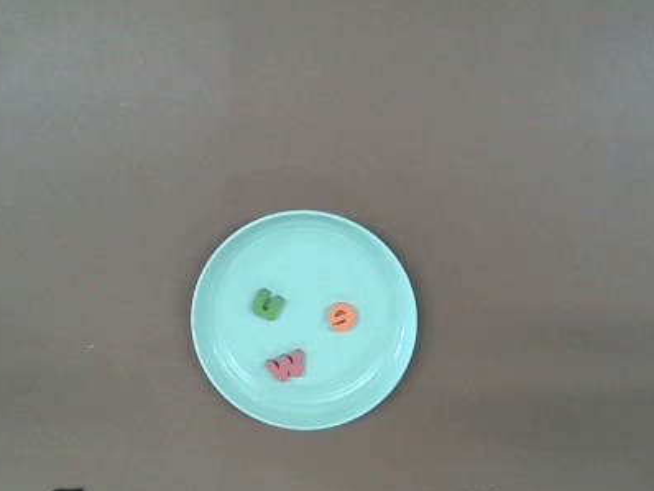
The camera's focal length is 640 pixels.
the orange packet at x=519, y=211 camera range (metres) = Not in this picture.
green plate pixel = x=359, y=258
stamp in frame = False.
